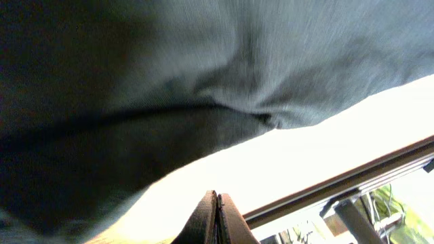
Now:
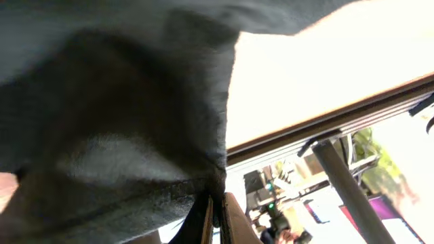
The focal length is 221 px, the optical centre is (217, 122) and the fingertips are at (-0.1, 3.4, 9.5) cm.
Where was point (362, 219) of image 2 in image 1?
out of view
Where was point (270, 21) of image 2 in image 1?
[299, 119]
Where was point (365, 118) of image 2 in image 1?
[381, 176]
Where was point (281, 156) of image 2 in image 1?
[303, 217]
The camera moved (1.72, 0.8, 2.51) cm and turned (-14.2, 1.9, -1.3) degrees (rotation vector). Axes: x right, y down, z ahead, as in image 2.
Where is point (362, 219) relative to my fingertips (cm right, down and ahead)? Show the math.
Same point in image 1: out of view, so can't triangulate
Depth ≈ 22.8 cm
Right of the camera ≈ 15.1 cm
Down from the camera ≈ 10.2 cm
From the fingertips = (right, down, depth) − fingertips = (15.1, 10.2, 22.8) − (-0.1, 3.4, 9.5) = (15.2, 6.8, 13.3) cm
Would the fingertips close on that exact spot? no
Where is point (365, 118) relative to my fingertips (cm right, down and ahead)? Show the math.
Same point in image 1: (381, 176)
Lens distortion: small
Without the rotation = (381, 176) rotated by (14.2, -1.9, 1.3) degrees = (365, 123)
Parallax in y = 123 − 118 = 5 px, too small to triangulate
Depth ≈ 26.2 cm
Right of the camera ≈ 17.7 cm
Down from the camera ≈ -0.5 cm
From the fingertips = (right, down, depth) − fingertips = (17.7, -0.5, 26.2) − (-0.1, 3.4, 9.5) = (17.8, -3.9, 16.7) cm
Would the fingertips close on that exact spot? no
